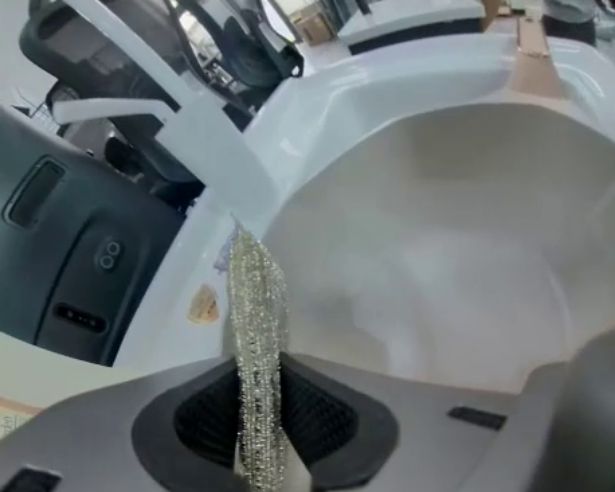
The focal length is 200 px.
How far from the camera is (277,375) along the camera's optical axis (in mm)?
85

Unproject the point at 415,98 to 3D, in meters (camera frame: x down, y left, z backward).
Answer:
(-0.178, -0.140, -0.216)

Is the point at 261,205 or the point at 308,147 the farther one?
the point at 308,147

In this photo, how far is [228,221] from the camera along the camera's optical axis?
0.20 m

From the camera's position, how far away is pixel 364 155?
17.6 cm

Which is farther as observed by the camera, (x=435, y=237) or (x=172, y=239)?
(x=172, y=239)

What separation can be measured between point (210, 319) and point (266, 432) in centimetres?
11.0

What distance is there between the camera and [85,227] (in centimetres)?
19.6

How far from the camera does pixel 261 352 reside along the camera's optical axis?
8.5 centimetres

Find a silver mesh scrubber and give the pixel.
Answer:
[257, 323]

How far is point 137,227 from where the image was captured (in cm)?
28.1

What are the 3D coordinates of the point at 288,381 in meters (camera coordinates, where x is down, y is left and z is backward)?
(0.062, 0.007, -0.082)

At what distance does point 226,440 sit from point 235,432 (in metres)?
0.01

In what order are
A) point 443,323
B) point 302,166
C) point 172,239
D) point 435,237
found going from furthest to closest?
point 172,239
point 302,166
point 435,237
point 443,323

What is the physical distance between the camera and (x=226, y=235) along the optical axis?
7.62 inches

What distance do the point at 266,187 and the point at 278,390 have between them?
0.536 ft

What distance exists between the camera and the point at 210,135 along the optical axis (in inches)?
5.38

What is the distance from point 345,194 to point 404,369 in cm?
15.4
